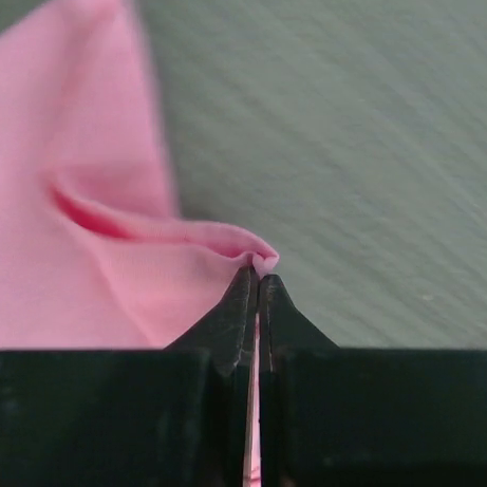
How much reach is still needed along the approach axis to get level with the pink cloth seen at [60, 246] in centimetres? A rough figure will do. 1
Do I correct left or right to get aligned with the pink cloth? left
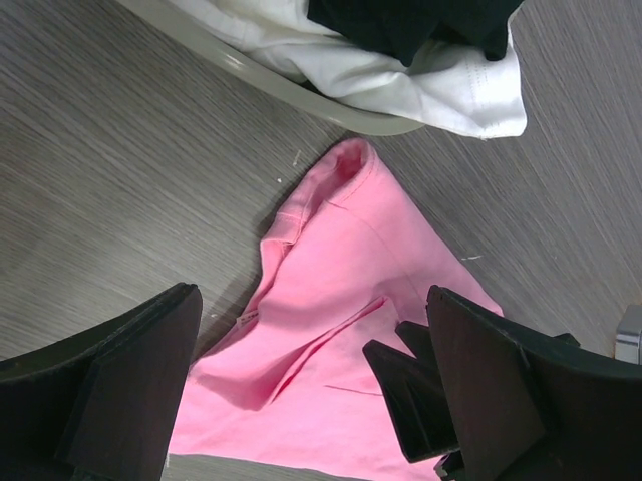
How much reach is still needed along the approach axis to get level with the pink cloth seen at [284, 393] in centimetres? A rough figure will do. 2
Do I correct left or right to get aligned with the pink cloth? left
